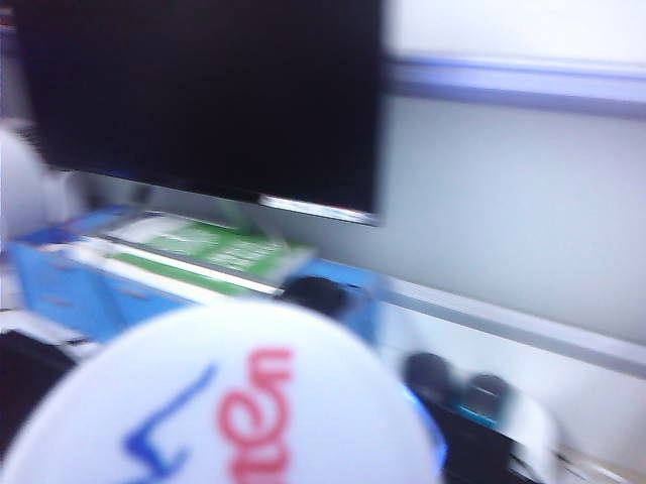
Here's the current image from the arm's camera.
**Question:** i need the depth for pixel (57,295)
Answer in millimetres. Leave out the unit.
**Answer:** 636

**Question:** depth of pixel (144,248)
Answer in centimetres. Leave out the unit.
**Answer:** 60.8

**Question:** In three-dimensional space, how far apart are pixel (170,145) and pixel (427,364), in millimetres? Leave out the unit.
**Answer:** 427

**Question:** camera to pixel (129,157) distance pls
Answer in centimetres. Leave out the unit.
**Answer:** 62.3

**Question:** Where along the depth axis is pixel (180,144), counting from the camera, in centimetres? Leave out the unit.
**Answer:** 57.4

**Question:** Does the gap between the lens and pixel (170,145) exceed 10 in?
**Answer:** Yes.

